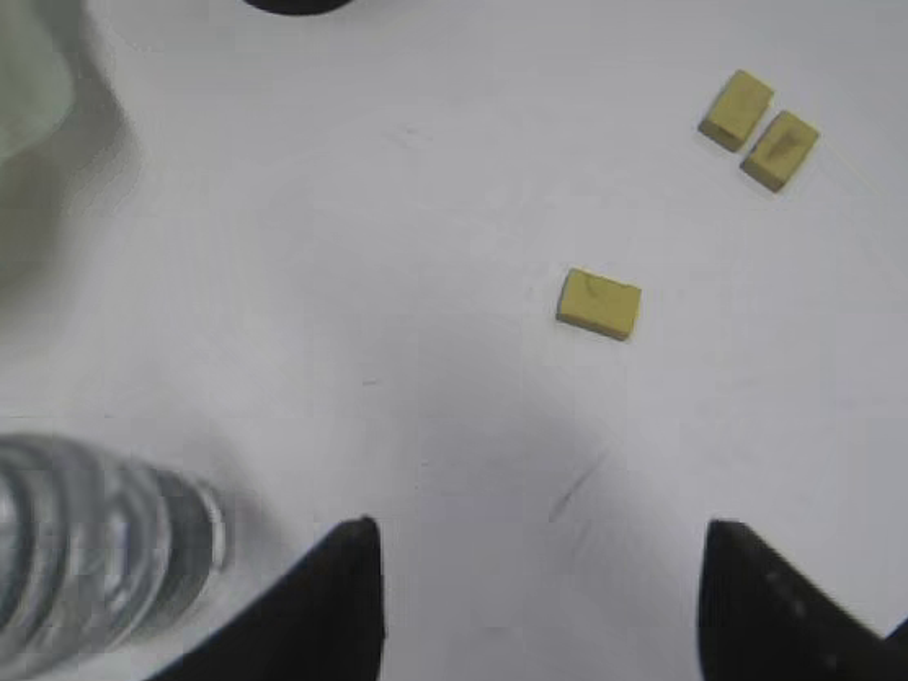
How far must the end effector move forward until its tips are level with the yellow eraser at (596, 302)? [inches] The yellow eraser at (596, 302) is 8.7 inches ahead.
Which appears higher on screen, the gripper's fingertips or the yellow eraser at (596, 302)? The yellow eraser at (596, 302) is higher in the 2D image.
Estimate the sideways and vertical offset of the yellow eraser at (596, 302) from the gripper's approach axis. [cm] It's 2.6 centimeters right and 2.0 centimeters down.
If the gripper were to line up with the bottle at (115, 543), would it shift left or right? Left, that's it.
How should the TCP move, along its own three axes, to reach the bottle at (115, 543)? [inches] Shift 3.9 inches left, 1.2 inches down and 2.4 inches forward.
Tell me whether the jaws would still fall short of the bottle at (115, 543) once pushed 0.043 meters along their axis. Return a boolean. True
